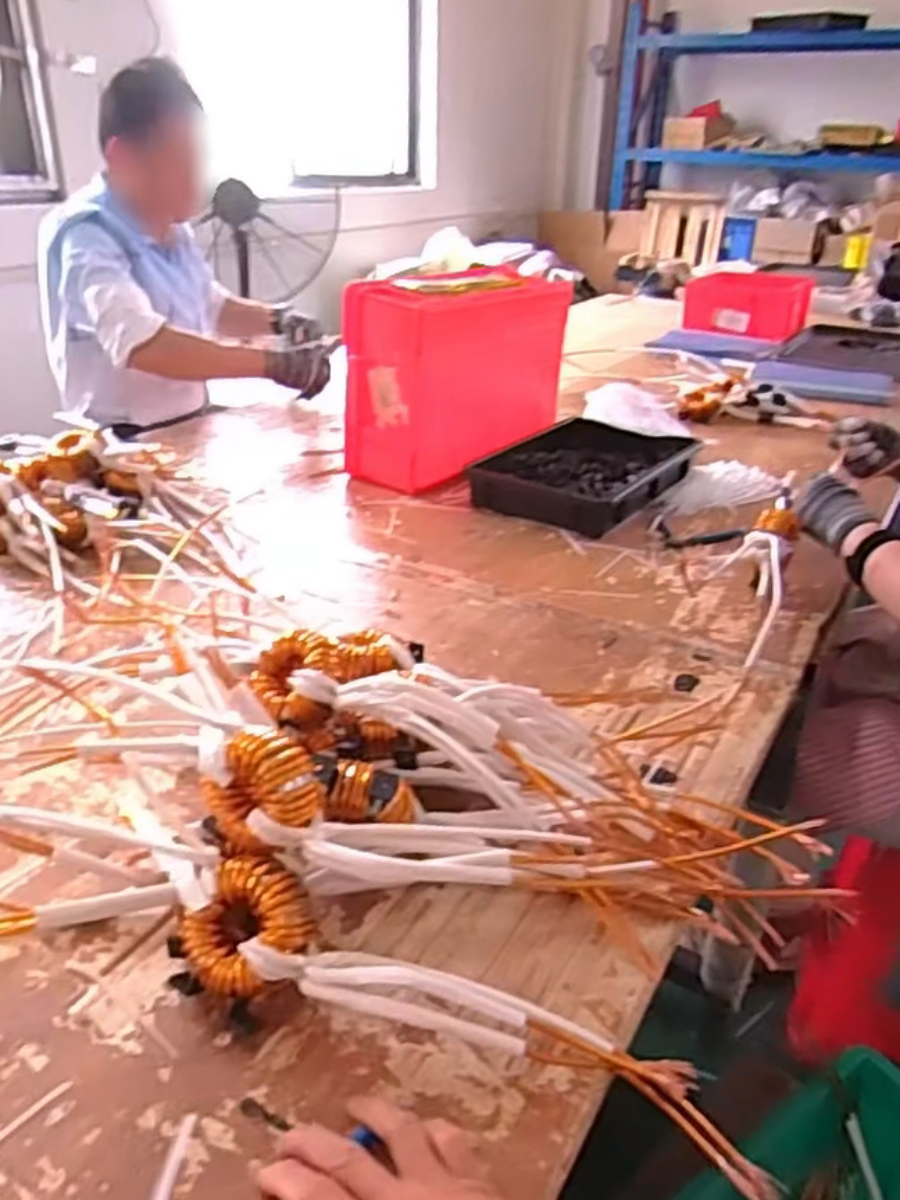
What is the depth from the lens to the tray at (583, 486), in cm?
141.8
